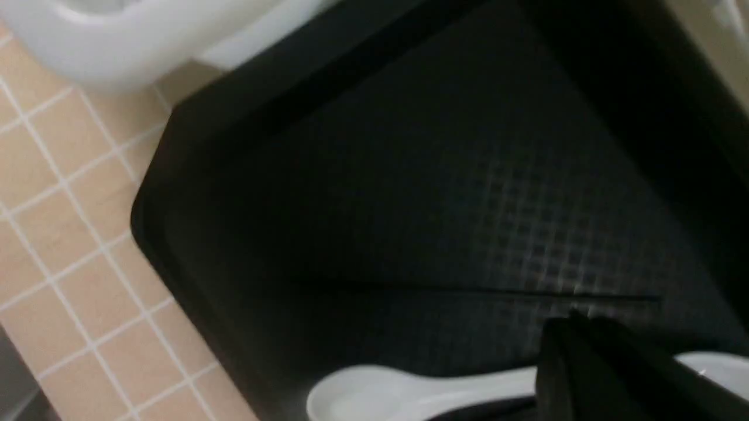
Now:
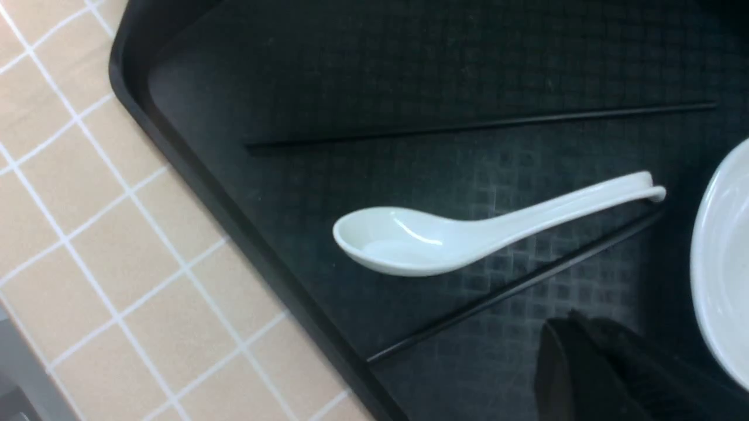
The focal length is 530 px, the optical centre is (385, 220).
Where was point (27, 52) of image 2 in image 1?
[61, 185]
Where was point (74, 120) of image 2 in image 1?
[100, 249]
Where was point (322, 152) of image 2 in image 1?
[307, 299]
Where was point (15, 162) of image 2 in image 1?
[52, 277]
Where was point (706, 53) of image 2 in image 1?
[663, 246]
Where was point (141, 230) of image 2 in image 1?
[154, 348]
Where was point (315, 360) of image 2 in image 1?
out of view
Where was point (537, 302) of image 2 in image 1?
out of view
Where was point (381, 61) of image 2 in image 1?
[367, 221]
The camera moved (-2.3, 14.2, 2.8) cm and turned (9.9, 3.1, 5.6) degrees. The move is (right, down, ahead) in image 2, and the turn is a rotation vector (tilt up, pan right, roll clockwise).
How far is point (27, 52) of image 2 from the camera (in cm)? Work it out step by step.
Same point in image 1: (61, 185)
Lens distortion: small
Corrected for the turn = (61, 185) rotated by (-9.9, -3.1, -5.6) degrees = (20, 312)
Parallax in y = 312 - 52 = 260 px
Pixels from centre = 312 - 220 = 92 px
Depth = (focal length * move down - pixels from centre * move ahead) / parallax = (530 * 14.2 - 92 * 2.8) / 260 = (7526 - 257.6) / 260 = 7268.4 / 260 = 28.0 cm
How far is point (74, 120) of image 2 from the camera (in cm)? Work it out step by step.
Same point in image 1: (100, 249)
Lens distortion: small
Corrected for the turn = (100, 249) rotated by (-9.9, -3.1, -5.6) degrees = (62, 376)
Parallax in y = 376 - 120 = 256 px
Pixels from centre = 376 - 220 = 156 px
Depth = (focal length * move down - pixels from centre * move ahead) / parallax = (530 * 14.2 - 156 * 2.8) / 256 = (7526 - 436.8) / 256 = 7089.2 / 256 = 27.7 cm
